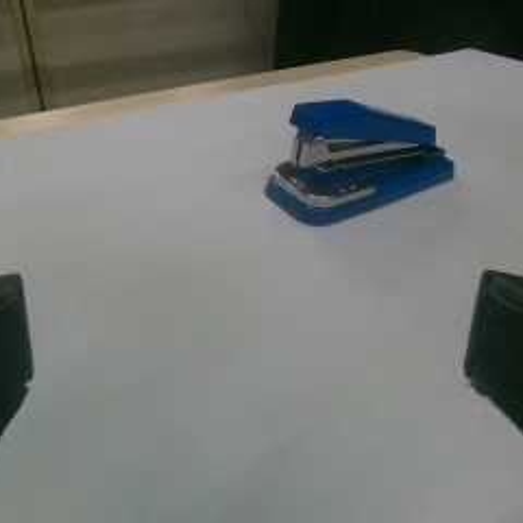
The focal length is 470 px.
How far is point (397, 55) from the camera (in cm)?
66.6
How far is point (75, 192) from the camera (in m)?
0.314
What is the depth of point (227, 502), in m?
0.156
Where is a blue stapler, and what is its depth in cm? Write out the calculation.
Pixel: (369, 157)
Edge pixels: (359, 103), (359, 212)
Apparent size = 212 - 103 = 109 px
Actual size ≈ 6.5 cm
Depth = focal length × actual size / apparent size = 470 × 6.5 / 109 = 28.0 cm
